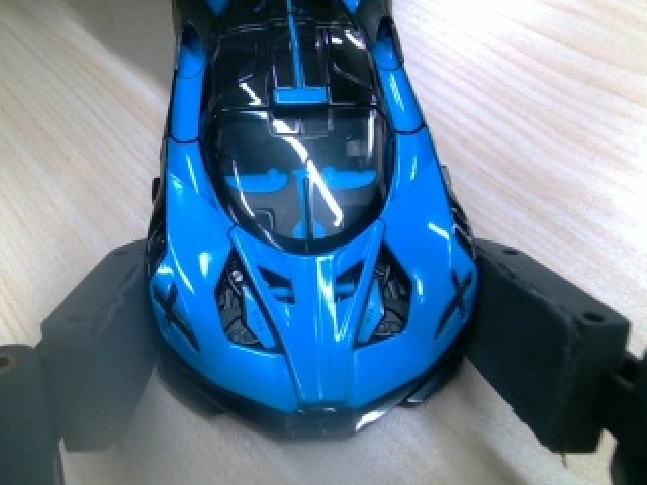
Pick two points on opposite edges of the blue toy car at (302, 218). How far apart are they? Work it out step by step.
Actual span ≈ 5.8 cm
Edge pixels: (152, 218), (464, 218)
Span in pixels = 464 − 152 = 312 px
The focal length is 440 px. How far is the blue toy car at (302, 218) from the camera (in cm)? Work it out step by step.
Distance from the camera = focal length × actual span / span in pixels = 440 × 5.8 / 312 = 8.2 cm
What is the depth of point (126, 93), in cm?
14.7
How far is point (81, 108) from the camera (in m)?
0.144
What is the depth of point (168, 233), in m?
0.079
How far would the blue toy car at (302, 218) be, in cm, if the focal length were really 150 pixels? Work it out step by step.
Distance from the camera = focal length × actual span / span in pixels = 150 × 5.8 / 312 = 2.8 cm
